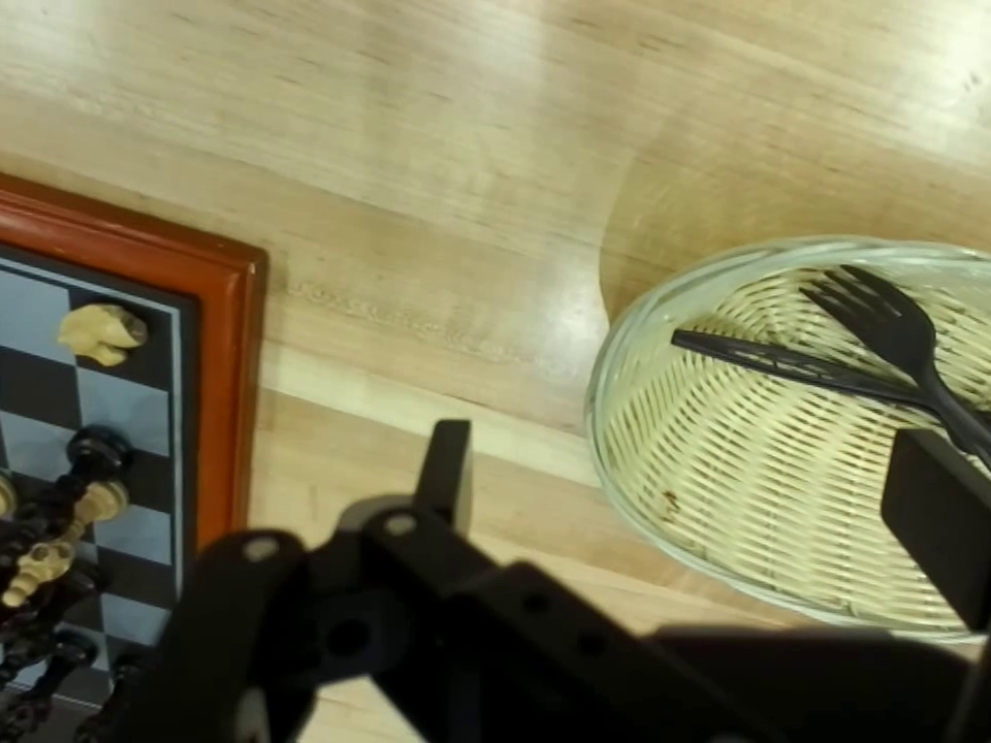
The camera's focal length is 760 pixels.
the pale knight at (101, 333) width across = 32 millimetres
Euclidean distance the black fork at (900, 330) to the chessboard at (227, 414) = 279 millimetres
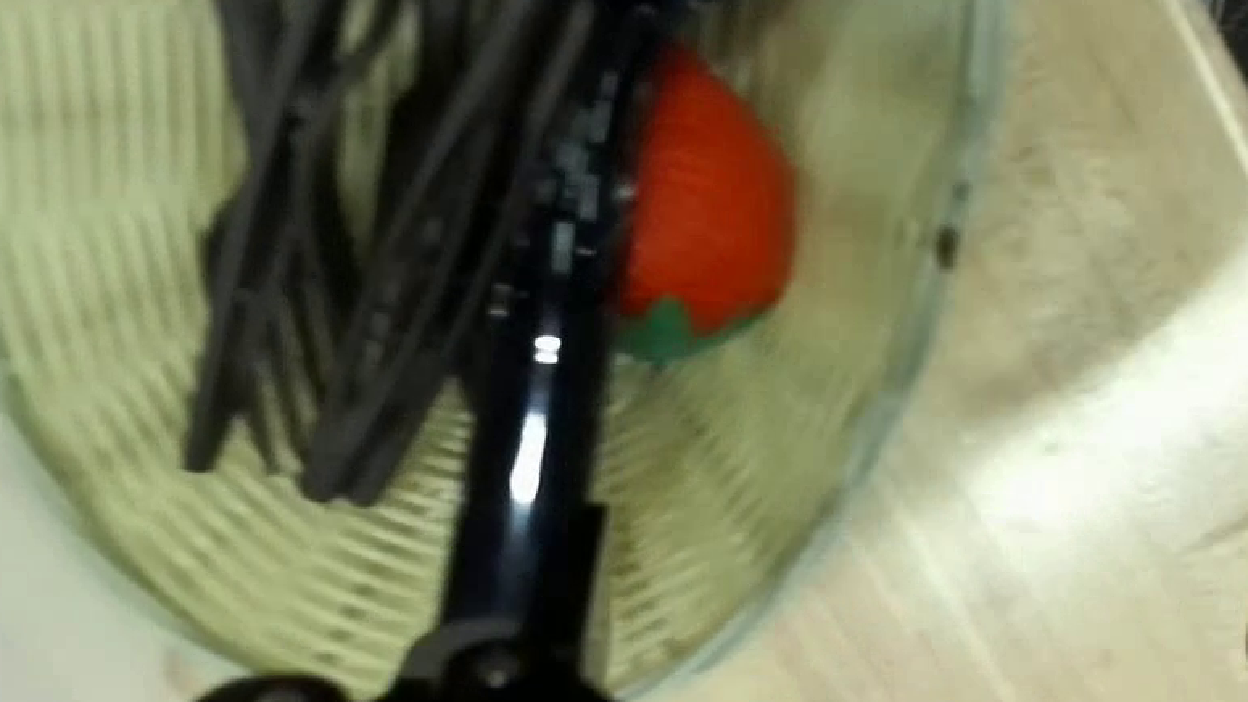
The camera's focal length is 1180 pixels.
Euclidean distance the black spoon at (569, 253) to the red fruit at (715, 205) = 24 millimetres
